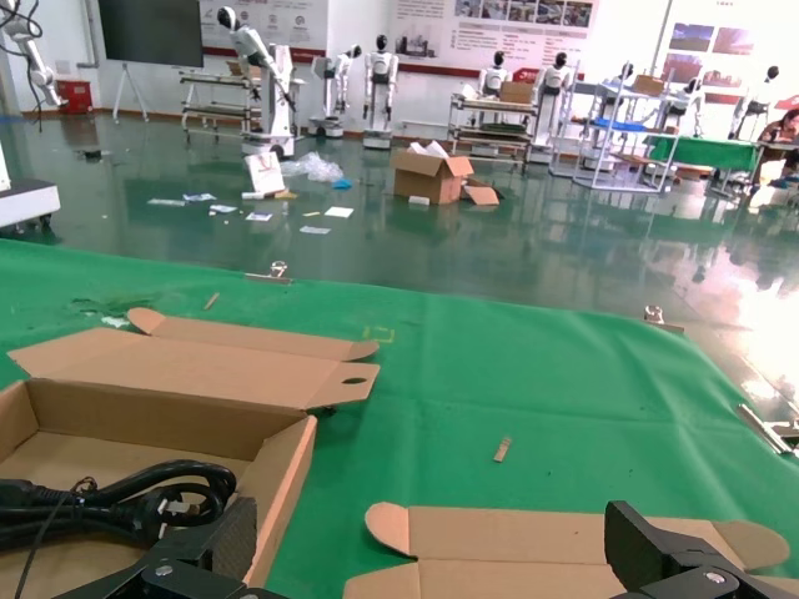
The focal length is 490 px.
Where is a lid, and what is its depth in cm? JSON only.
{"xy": [167, 327], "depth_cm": 58.6}
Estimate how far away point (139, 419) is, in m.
0.40
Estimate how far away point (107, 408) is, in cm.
40.0
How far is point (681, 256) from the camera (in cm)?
354.0
